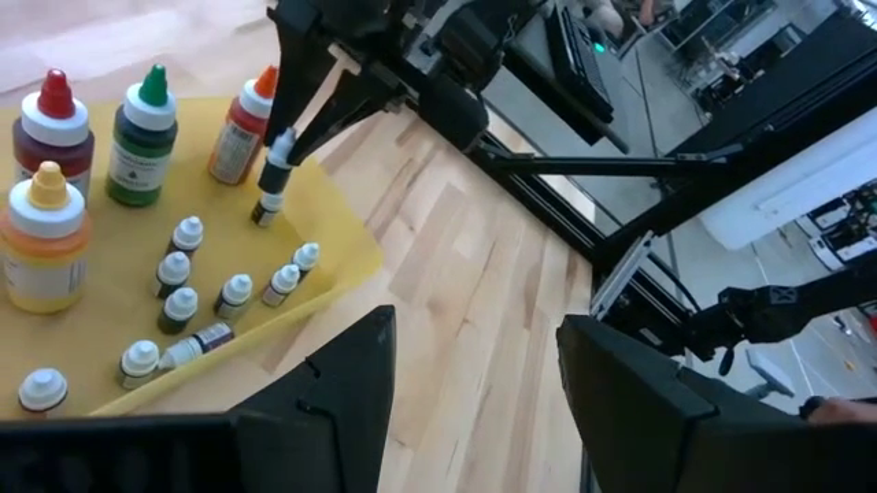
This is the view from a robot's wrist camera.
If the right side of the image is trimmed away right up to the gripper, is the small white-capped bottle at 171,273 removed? no
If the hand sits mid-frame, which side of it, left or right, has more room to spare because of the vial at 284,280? right
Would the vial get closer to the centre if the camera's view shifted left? yes
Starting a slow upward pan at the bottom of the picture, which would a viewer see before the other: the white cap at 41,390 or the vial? the white cap
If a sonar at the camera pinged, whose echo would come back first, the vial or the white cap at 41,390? the white cap
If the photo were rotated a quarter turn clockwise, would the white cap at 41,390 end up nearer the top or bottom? top
